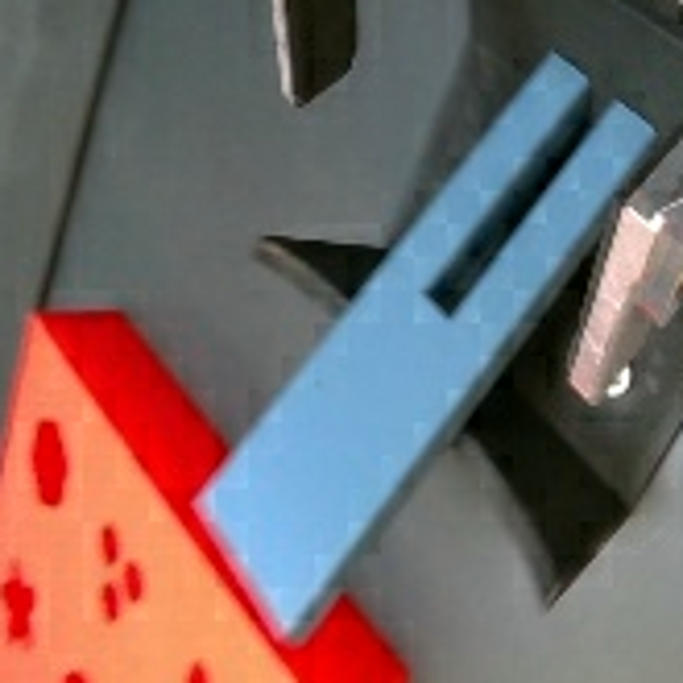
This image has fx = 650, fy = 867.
The scene depth at the point at (631, 101) is 19 cm.
Looking through the camera, the point at (320, 39) is about 14 cm away.
From the camera, the point at (167, 353) is more distant than the point at (469, 304) by 18 cm.
The depth of the point at (26, 217) exceeds that of the point at (416, 598) by 14 cm.
The point at (515, 266) has a depth from the camera of 18 cm.
Taking depth into account, the point at (631, 101) and the point at (167, 353) are 26 cm apart.
The point at (320, 39) and the point at (515, 266) are 8 cm apart.
